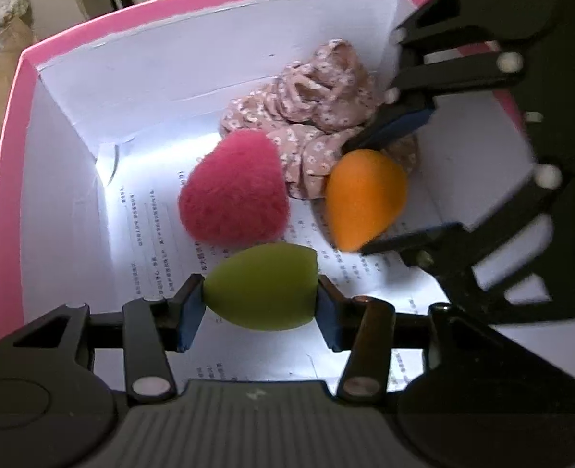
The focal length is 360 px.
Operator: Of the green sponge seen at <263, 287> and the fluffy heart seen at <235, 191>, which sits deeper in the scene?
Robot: the fluffy heart
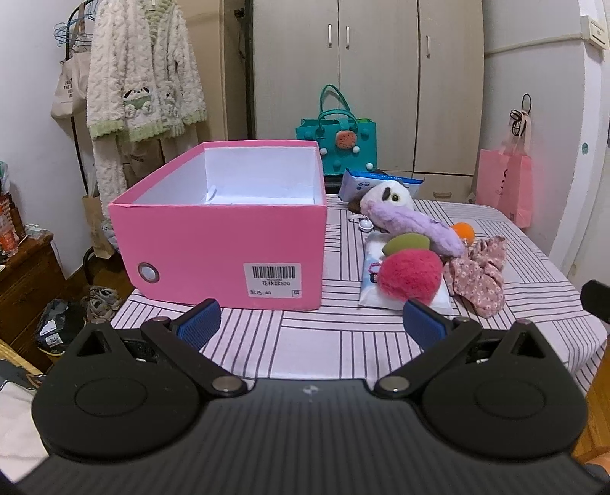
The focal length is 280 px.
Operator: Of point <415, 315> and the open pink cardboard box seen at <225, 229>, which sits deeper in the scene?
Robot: the open pink cardboard box seen at <225, 229>
